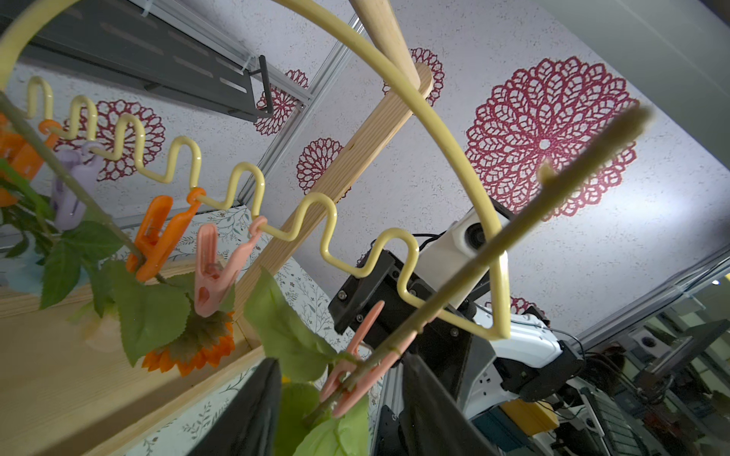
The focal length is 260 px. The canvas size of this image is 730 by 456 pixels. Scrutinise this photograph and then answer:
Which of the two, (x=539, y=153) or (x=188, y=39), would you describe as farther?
(x=539, y=153)

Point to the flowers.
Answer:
[149,311]

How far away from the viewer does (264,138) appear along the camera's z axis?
799 millimetres

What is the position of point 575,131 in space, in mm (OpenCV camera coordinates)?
(569, -221, 633)

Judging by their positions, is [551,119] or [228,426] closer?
[228,426]

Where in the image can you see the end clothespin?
(364,388)

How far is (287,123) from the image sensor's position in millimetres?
831

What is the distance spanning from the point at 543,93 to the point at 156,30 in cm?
81.0

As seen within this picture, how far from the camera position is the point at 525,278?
2.398ft

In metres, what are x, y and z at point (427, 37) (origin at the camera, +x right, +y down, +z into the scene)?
(0.220, -0.487, 0.700)

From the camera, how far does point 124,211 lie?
1.885 ft

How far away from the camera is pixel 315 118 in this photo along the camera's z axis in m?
0.831

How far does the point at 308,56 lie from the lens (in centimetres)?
68.2

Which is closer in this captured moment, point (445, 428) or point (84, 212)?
point (445, 428)

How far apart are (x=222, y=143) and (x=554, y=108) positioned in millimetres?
851

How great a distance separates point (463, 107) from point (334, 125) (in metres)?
0.380

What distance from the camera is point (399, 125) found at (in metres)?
0.380

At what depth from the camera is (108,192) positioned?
51.0 cm

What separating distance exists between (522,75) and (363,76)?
1.382 ft
